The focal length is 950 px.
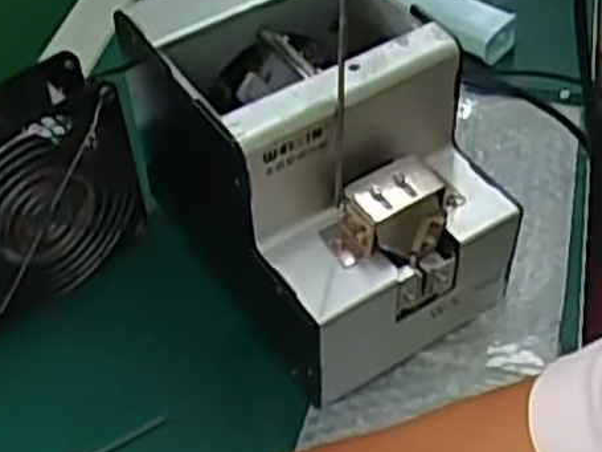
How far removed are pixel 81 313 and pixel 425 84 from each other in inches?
9.16

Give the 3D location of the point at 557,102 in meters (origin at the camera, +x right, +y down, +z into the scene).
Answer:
(0.170, -0.081, 0.625)

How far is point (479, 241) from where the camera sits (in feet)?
1.499

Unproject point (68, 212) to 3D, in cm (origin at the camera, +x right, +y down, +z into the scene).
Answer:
(-12.4, -0.7, 50.9)

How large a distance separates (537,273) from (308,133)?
0.181 meters

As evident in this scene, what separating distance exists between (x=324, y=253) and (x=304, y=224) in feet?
0.056

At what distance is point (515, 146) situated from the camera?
0.599 meters

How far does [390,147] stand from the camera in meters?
0.462

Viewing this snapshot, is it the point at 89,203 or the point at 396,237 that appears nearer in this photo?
the point at 396,237

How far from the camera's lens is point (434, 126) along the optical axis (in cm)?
46.9

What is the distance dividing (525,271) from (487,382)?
0.072 m

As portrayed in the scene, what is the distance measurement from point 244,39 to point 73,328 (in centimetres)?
18.8

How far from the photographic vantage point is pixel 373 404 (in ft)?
1.573

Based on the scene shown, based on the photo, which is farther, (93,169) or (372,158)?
(93,169)

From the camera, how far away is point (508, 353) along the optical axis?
1.633 ft

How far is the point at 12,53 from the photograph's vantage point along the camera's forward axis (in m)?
1.172

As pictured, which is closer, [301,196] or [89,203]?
[301,196]

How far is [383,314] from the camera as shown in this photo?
1.610ft

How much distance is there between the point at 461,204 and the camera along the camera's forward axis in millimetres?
465

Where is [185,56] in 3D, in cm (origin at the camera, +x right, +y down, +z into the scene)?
(-5.7, -8.4, 47.3)

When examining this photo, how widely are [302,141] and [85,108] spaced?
130 mm
